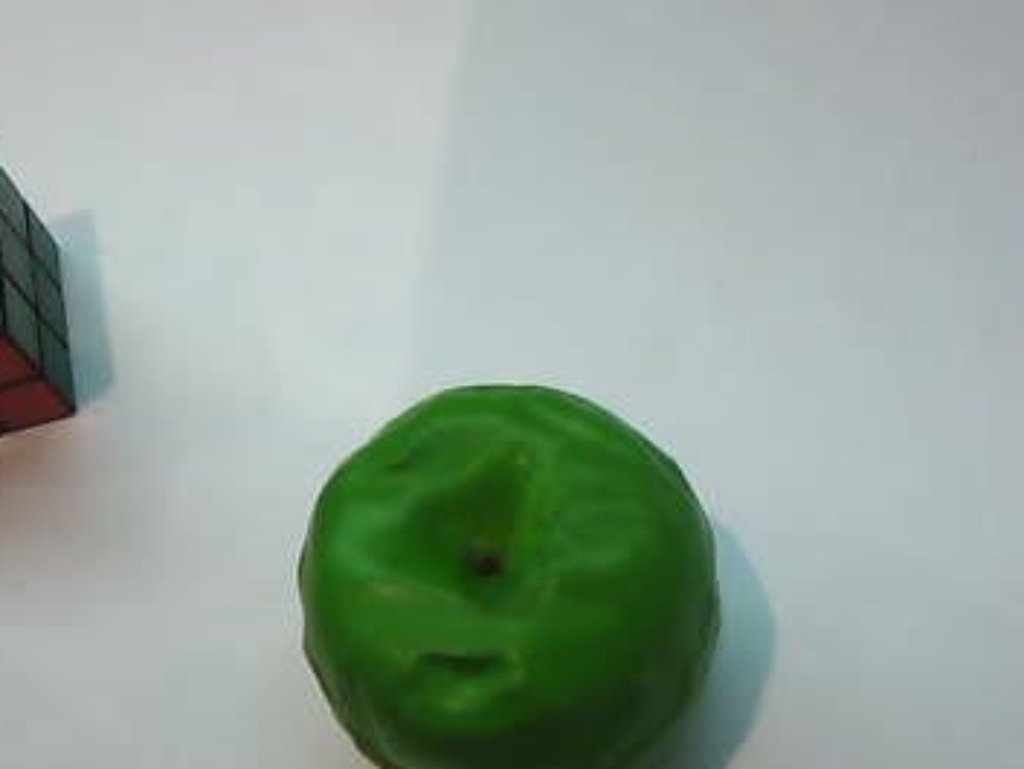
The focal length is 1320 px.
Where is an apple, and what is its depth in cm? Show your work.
Pixel: (509, 593)
Endpoints: (329, 479), (683, 715)
Size in pixels = sqrt((683 - 329)**2 + (715 - 479)**2) = 425 px
Actual size ~ 7.7 cm
Depth = focal length * actual size / size in pixels = 1320 * 7.7 / 425 = 23.9 cm
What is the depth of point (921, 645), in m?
0.275
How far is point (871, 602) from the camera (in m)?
0.281
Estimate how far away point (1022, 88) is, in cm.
32.6
